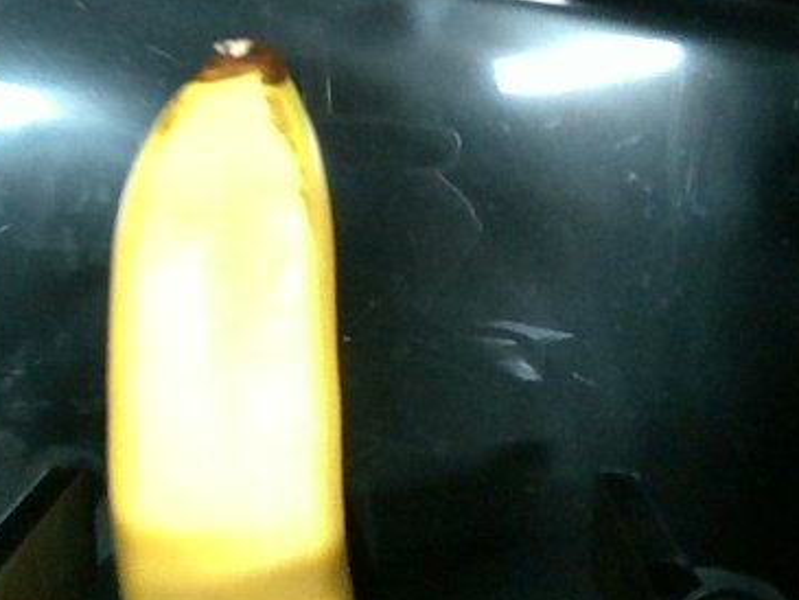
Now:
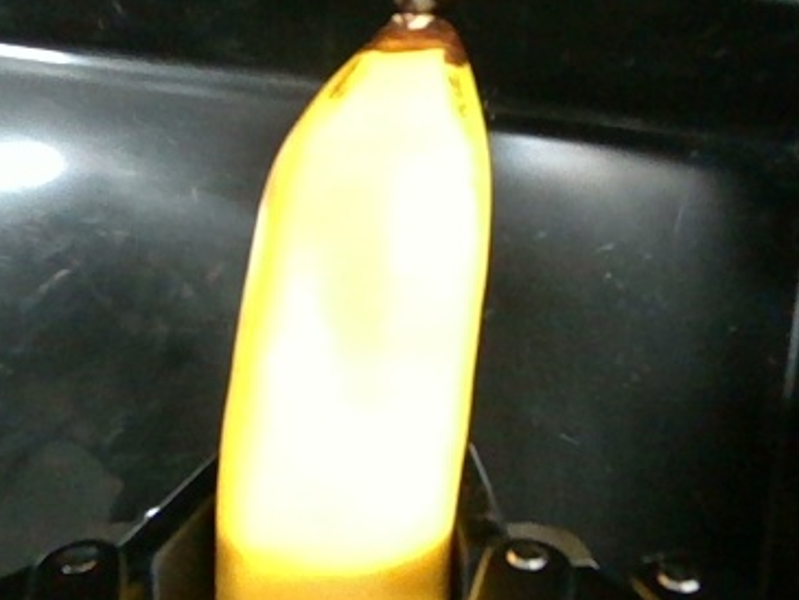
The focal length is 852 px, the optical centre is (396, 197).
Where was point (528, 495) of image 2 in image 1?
[534, 447]
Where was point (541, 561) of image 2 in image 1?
on the gripper
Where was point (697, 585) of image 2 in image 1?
on the gripper
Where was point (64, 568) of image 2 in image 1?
on the gripper
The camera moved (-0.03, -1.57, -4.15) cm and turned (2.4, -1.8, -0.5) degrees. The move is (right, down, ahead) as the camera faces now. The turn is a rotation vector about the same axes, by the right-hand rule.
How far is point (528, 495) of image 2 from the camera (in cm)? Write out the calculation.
In image 1: (534, 447)
Lens distortion: small
Corrected for the turn = (534, 447) rotated by (-2.4, 1.8, 0.5) degrees = (561, 489)
Disparity in x = 561 - 528 = 33 px
Pixels from centre = 561 - 396 = 165 px
Depth = (focal length · move right - pixels from centre · move ahead) / disparity = (852 · (-0.03) - 165 · (-4.15)) / 33 = (-25.56 - (-684.75)) / 33 = 659.19 / 33 = 20.0 cm
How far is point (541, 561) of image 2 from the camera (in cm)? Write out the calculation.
In image 1: it moves with the camera, so can't triangulate
Depth by eye ≈ 11.6 cm
